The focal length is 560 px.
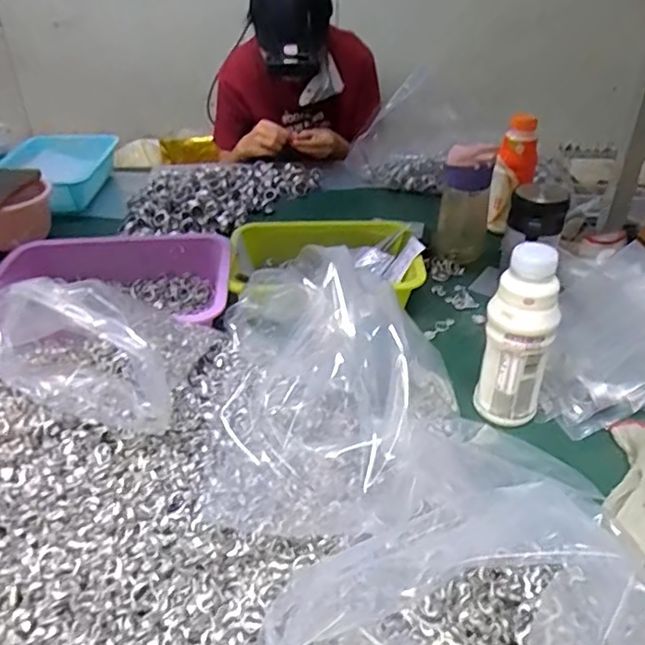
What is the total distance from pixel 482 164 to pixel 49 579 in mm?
686

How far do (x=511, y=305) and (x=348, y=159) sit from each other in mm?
689

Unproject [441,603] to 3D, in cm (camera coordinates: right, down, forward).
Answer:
(8.9, 20.9, 41.4)

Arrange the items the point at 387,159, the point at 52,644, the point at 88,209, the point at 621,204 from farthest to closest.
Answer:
the point at 387,159, the point at 88,209, the point at 621,204, the point at 52,644

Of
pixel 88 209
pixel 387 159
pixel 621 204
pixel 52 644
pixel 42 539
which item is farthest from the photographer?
pixel 387 159

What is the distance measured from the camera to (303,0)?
98.0 centimetres

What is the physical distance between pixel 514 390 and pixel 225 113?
1031 millimetres

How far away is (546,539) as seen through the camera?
0.445 m

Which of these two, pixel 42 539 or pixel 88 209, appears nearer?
pixel 42 539

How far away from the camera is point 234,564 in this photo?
1.426 feet

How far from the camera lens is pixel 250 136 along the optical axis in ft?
3.681

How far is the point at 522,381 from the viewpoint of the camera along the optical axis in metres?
0.559

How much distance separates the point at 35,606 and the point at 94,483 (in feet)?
0.326

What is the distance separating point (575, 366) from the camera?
62.5 cm

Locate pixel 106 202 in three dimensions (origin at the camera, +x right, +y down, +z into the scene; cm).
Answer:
(-42.0, -23.3, 108.5)

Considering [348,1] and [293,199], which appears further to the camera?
[348,1]

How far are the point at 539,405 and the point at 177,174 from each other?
0.786 meters

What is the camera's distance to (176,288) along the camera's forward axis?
0.785 metres

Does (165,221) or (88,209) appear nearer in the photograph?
(165,221)

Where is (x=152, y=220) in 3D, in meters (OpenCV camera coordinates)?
(-0.289, -0.173, 0.946)

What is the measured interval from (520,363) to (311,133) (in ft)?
2.484

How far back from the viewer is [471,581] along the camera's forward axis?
1.402ft

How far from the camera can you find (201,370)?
0.572 m
